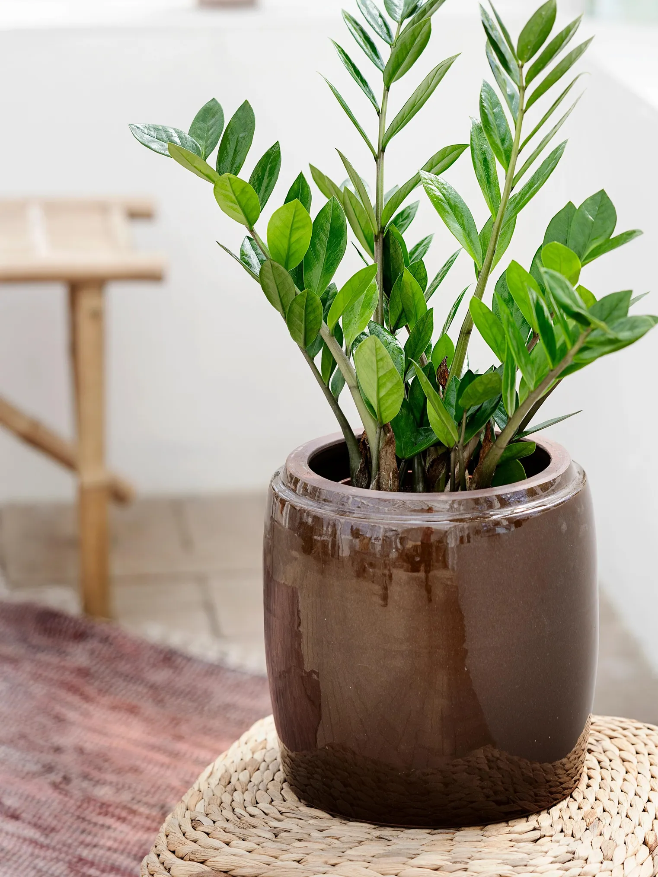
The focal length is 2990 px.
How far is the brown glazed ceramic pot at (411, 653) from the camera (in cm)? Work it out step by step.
Edges: (336, 435), (336, 813)
Physical size: about 32.2 cm
Size in pixels = 813 - 435 = 378 px
Distance from the camera = focal length * physical size / size in pixels = 2990 * 32.2 / 378 = 254.7 cm
